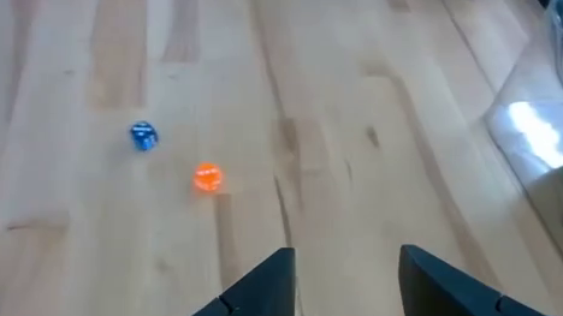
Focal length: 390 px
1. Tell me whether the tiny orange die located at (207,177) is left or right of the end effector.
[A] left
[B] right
[A] left
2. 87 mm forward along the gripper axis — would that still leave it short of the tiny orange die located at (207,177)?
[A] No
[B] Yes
[B] Yes
